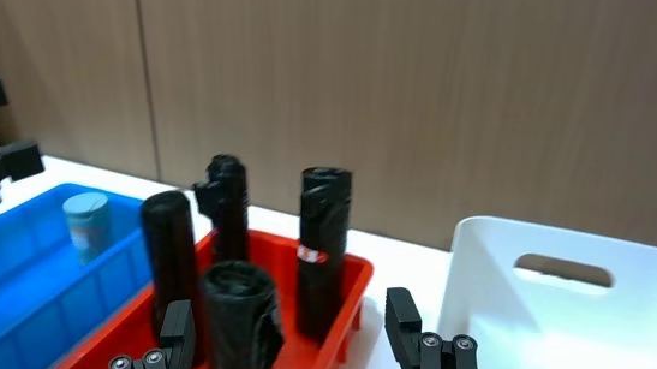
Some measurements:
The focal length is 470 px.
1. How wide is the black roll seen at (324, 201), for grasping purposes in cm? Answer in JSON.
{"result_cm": 4.1}
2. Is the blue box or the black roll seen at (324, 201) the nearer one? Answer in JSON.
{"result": "black roll"}
